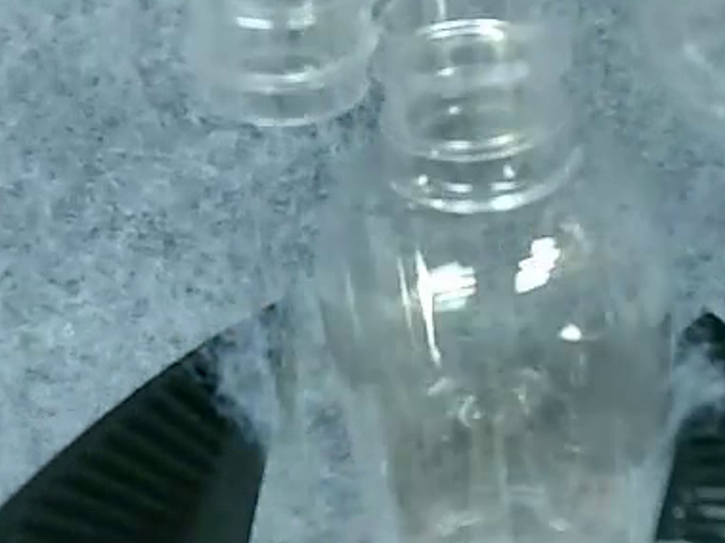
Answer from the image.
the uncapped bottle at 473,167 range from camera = 10.9 centimeters.
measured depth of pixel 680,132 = 11.5 centimeters.
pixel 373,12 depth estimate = 10.4 centimeters.
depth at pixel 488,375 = 12.3 centimeters.
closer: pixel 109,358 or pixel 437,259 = Pixel 437,259.
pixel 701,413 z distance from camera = 10.5 centimeters.
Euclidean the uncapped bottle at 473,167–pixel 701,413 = 3.9 centimeters.
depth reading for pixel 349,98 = 11.1 centimeters.
